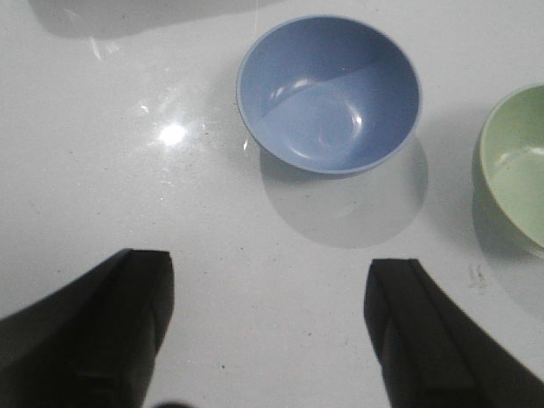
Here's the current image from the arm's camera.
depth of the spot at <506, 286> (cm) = 31.7
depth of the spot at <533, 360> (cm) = 30.2
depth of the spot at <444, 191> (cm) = 34.1
